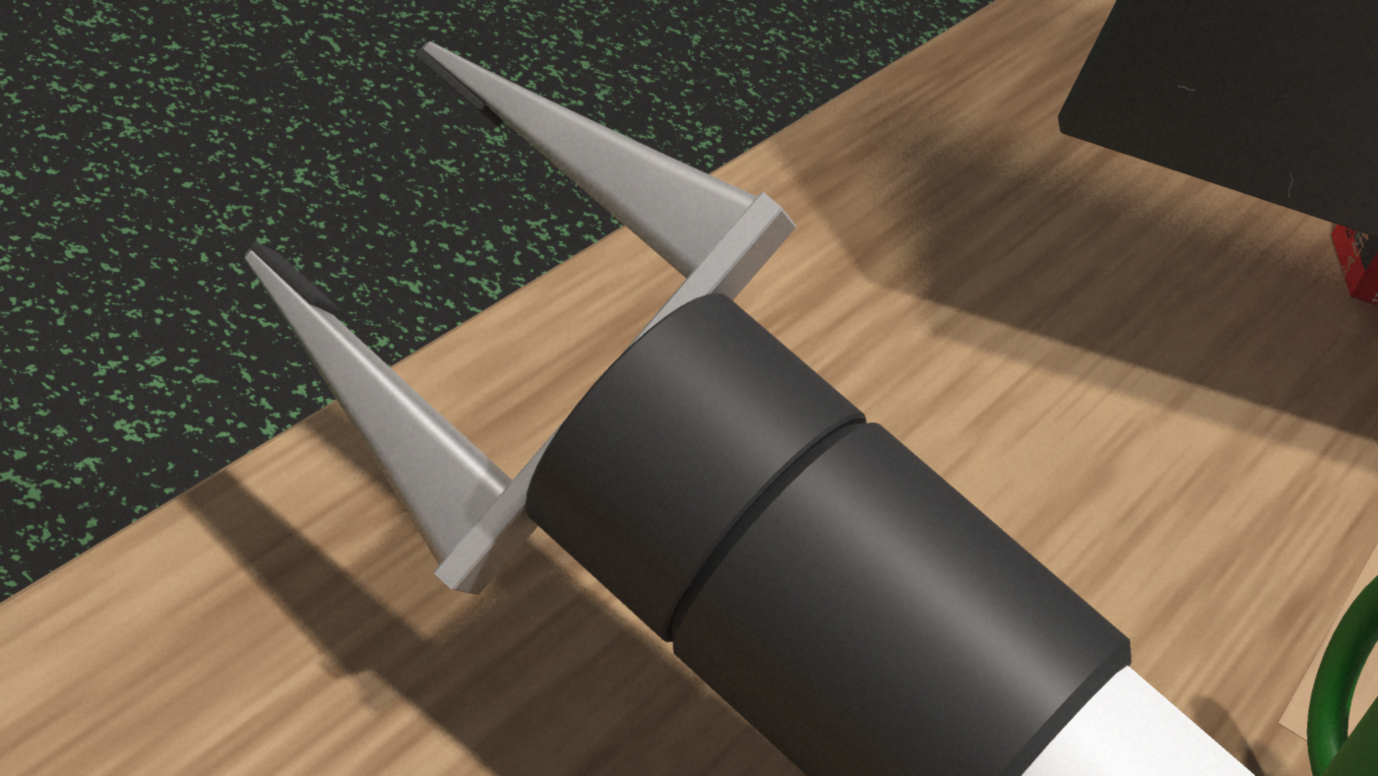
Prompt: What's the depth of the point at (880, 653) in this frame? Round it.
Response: 48 cm.

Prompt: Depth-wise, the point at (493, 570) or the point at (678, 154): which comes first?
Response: The point at (493, 570).

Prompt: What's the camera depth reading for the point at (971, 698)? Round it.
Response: 47 cm.

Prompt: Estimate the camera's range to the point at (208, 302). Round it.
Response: 205 cm.

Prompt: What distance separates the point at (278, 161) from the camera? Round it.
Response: 224 cm.

